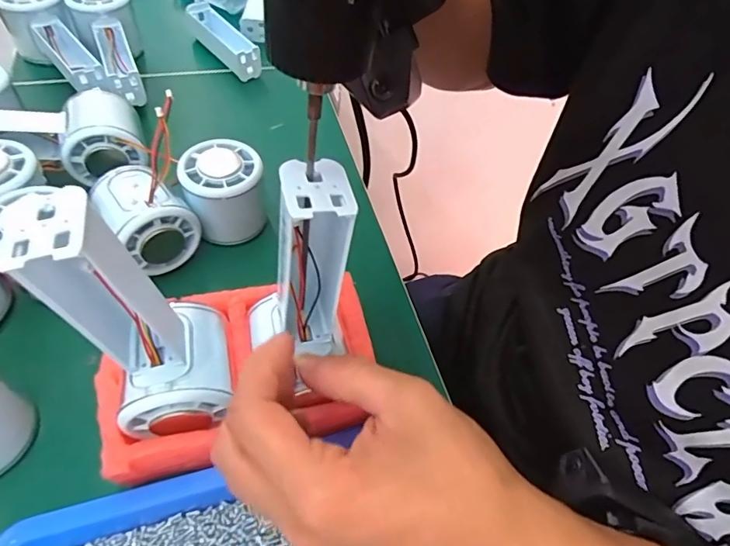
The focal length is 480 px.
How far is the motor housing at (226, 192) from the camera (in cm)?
35.3
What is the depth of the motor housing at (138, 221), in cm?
32.8
